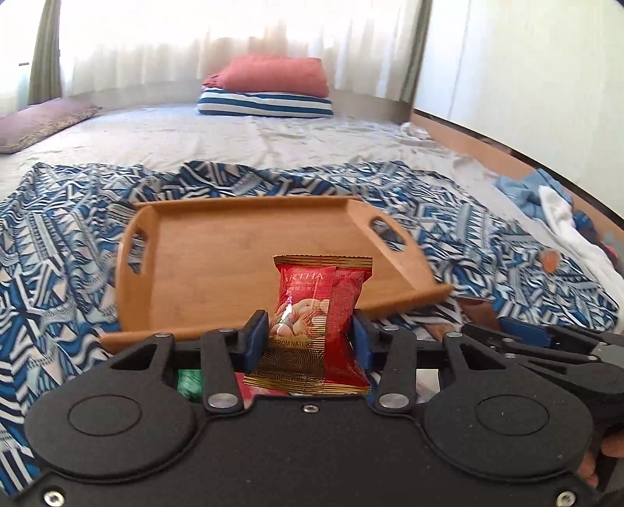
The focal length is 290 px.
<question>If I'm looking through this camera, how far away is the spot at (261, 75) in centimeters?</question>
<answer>118.0 centimetres</answer>
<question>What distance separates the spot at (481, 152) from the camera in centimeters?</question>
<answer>113.3 centimetres</answer>
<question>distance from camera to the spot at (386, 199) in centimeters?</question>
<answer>56.1 centimetres</answer>
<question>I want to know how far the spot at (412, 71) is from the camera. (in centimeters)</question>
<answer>157.3 centimetres</answer>
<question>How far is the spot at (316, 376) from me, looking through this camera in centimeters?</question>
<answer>12.8 centimetres</answer>
